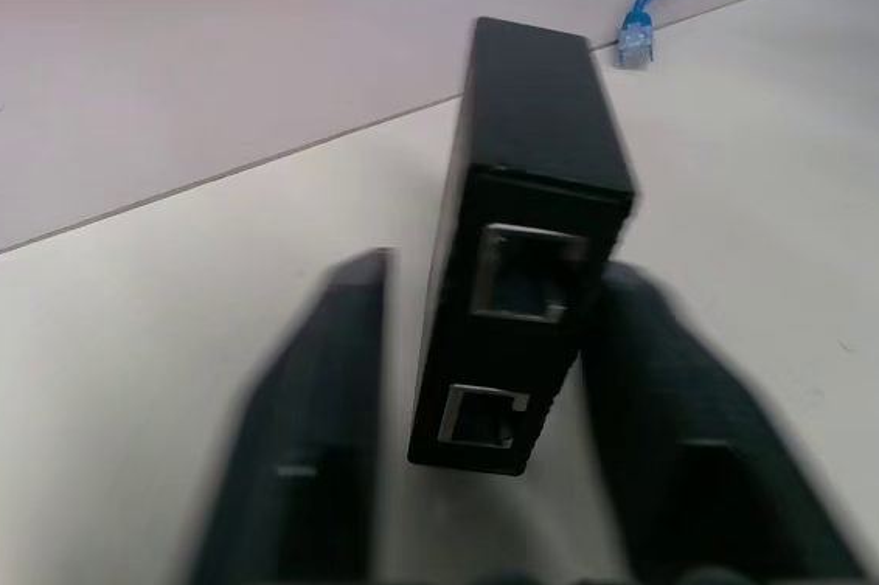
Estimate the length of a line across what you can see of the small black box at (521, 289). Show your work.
Physical size ≈ 7.5 cm
Opposite edges: (488, 471), (569, 35)
Size in pixels = √((569 - 488)² + (471 - 35)²) = 443 px
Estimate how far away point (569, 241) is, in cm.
7.4
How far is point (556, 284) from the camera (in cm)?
7.9
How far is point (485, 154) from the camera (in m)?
0.071
